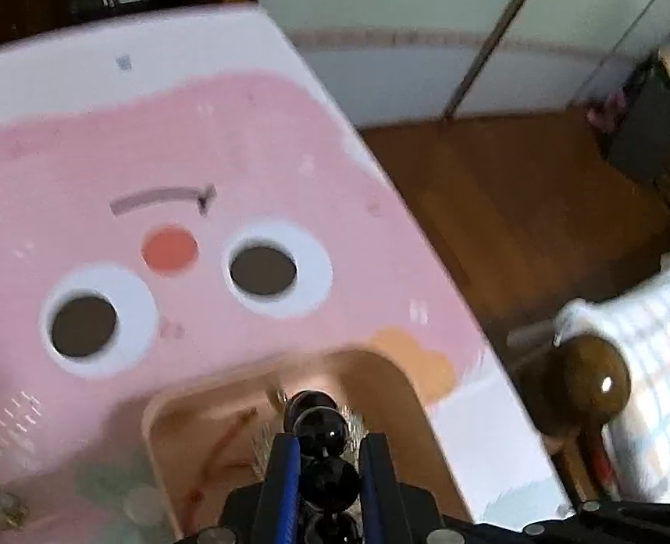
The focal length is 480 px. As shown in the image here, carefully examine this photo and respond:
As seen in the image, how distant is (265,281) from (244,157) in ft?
0.338

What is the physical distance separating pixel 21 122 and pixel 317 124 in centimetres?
23.6

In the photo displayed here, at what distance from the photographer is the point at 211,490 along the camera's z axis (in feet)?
0.705

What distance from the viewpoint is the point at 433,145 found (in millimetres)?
1476

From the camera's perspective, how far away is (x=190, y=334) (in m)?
0.259

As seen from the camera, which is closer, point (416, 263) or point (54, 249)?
point (54, 249)

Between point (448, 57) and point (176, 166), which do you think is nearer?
point (176, 166)

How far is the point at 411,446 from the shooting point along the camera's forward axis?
0.766 ft

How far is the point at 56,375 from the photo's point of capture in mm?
224

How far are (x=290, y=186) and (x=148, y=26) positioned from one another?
0.237 metres

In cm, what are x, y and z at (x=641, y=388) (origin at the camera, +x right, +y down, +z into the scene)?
(39.6, 13.7, 51.5)

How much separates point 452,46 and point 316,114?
104.4 cm

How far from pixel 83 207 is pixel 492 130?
63.15 inches

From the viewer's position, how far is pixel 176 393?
196 millimetres

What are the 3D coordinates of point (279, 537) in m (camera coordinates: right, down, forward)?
(-0.010, 0.048, 0.077)

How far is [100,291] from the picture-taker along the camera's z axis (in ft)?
0.840

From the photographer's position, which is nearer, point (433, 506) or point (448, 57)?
point (433, 506)

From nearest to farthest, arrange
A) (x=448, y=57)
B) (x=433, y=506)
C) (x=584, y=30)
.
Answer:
(x=433, y=506)
(x=448, y=57)
(x=584, y=30)

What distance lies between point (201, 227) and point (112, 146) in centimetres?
9.9

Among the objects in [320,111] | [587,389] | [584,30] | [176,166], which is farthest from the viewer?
[584,30]

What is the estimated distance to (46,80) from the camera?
1.080 feet

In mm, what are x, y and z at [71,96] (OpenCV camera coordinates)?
(-207, -147, 327)

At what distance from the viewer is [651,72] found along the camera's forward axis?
1.671 metres
